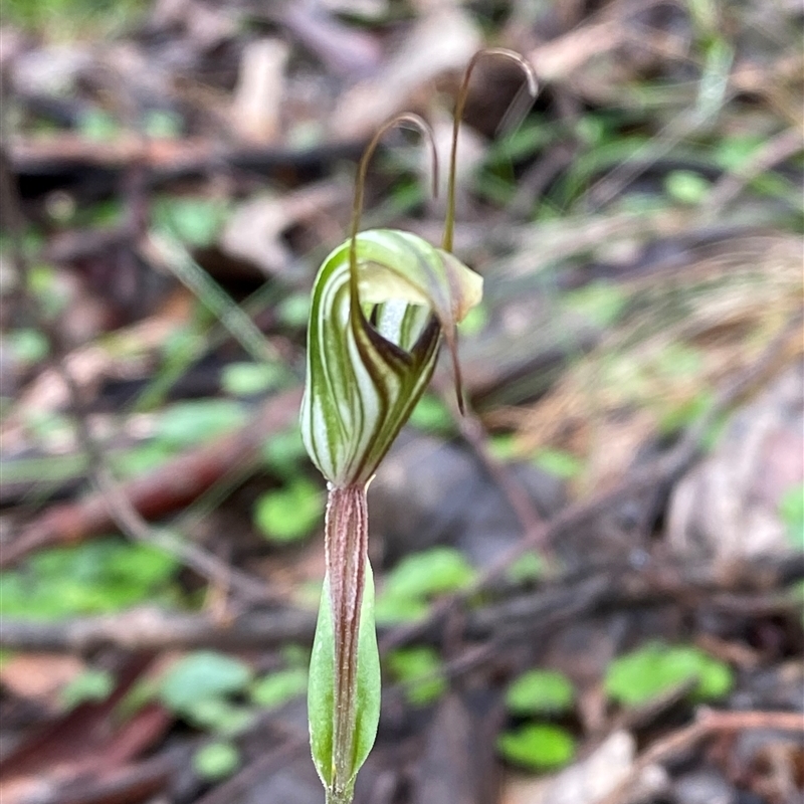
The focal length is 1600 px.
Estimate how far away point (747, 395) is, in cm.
23.3
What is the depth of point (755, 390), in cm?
23.2
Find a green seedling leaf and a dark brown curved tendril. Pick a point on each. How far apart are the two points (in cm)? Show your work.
Green seedling leaf: at (665, 674), depth ≈ 18.4 cm
Dark brown curved tendril: at (457, 126), depth ≈ 10.5 cm
Difference in the image plane ≈ 5.6 cm
Depth difference = 18.4 − 10.5 = 7.9 cm
Total distance = √(difference in the image plane² + depth difference²) = √(5.6² + 7.9²) = 9.7 cm
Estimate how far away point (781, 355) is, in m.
0.233
